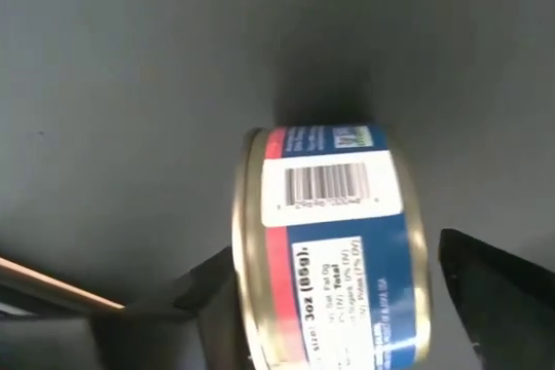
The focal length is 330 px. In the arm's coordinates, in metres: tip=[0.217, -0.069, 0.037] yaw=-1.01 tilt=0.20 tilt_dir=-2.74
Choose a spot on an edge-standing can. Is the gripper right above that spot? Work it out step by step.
Edge-standing can: at (327, 247)
Going straight down, the gripper lands at: (355, 243)
Offset right in the picture: about -0.009 m
Offset up in the picture: about 0.020 m
Picture right, in the arm's axes = (cos(yaw), sin(yaw)) = (cos(-1.01), sin(-1.01)) = (0.532, -0.847)
Picture up, in the arm's axes = (-sin(yaw), cos(yaw)) = (0.847, 0.532)
Move = offset right * picture right + offset up * picture up = -0.009 * (0.532, -0.847) + 0.020 * (0.847, 0.532) = (0.012, 0.018) m
New position = tip + move = (0.217, -0.069) + (0.012, 0.018) = (0.229, -0.051) m
Distance to move = sqrt(0.012^2 + 0.018^2) = 0.022 m
Lined up (within 0.02 m)? 0.022 >= 0.02, so no
